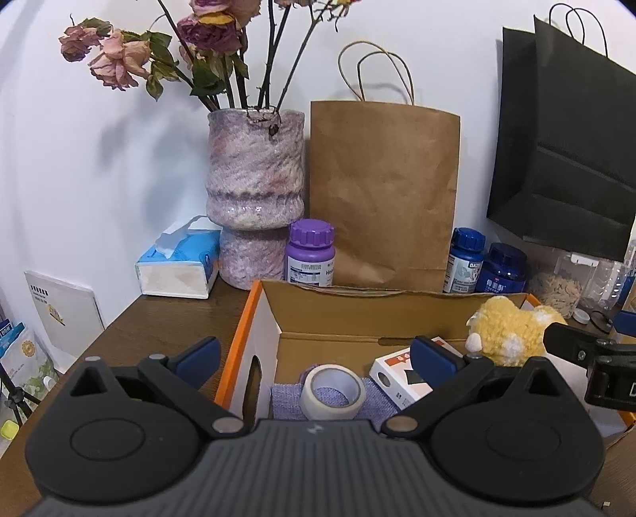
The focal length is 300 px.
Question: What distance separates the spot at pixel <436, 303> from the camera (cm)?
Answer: 30.1 cm.

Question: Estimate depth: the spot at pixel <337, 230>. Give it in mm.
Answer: 405 mm.

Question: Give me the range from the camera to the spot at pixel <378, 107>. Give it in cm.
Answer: 32.8 cm.

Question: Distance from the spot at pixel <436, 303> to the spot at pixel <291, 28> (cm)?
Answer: 43.3 cm.

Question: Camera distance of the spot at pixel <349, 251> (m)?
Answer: 0.410 m.

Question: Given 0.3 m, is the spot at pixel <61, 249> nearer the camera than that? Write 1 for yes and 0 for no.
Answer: 0

